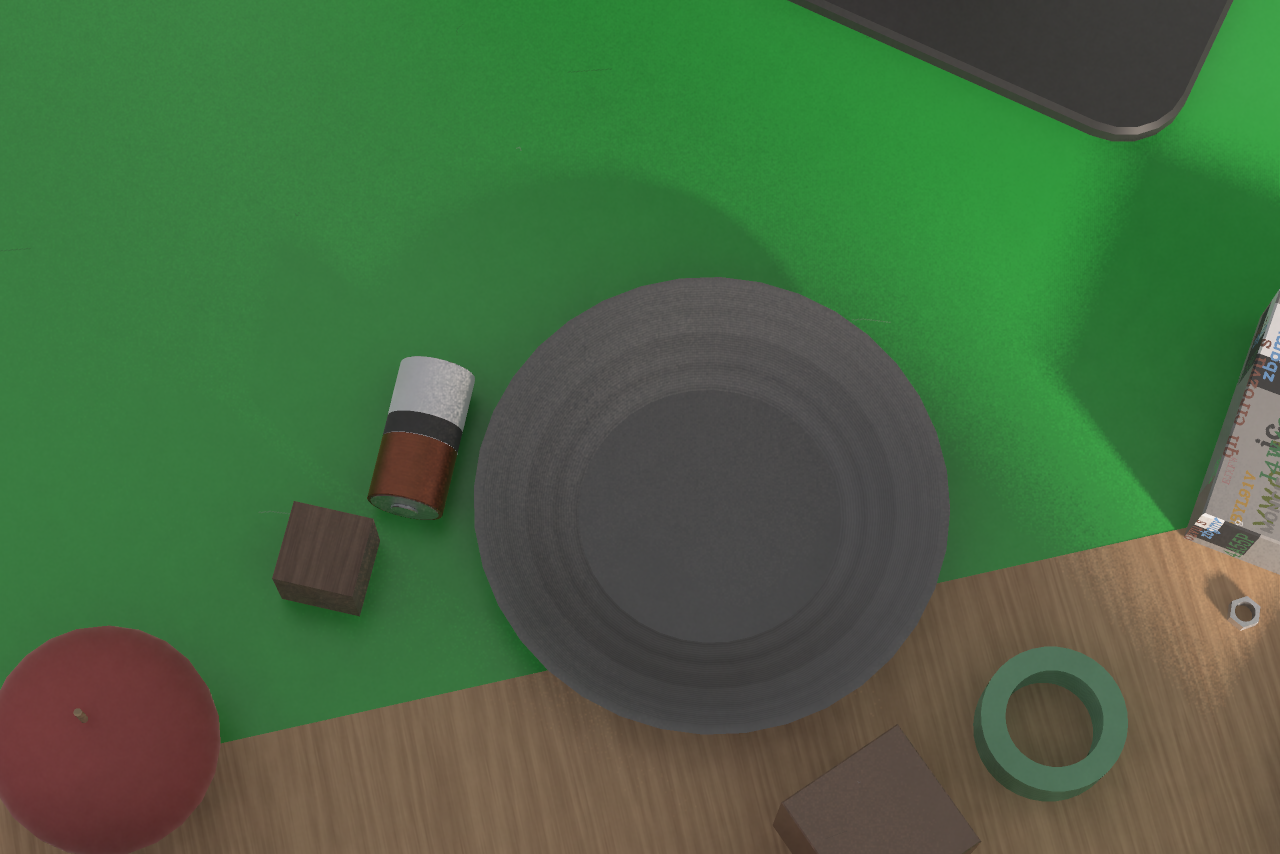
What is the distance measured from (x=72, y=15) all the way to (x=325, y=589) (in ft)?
0.804

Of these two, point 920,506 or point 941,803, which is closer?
point 941,803

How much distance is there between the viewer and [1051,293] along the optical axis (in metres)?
0.910

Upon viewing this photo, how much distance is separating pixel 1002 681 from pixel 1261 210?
204 mm

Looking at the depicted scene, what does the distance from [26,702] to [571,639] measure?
17.6cm

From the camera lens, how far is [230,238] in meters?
0.912

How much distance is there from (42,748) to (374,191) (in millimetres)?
239

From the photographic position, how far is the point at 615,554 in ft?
2.867

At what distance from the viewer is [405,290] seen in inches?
35.70

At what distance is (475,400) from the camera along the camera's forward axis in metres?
0.895

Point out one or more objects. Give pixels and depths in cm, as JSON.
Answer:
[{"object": "plate", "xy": [711, 505], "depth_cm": 88.0}]

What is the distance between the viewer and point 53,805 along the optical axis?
79.2 cm

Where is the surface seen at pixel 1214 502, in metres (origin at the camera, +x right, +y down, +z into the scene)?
(0.190, 0.025, 0.855)

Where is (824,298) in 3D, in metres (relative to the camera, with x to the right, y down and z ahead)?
(0.065, -0.045, 0.908)

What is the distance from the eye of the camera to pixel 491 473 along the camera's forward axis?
34.03 inches

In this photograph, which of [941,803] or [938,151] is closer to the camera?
[941,803]

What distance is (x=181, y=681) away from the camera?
0.809 meters
